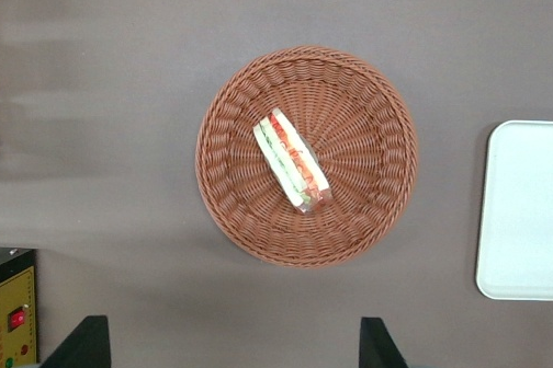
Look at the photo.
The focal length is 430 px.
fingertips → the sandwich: 370 mm.
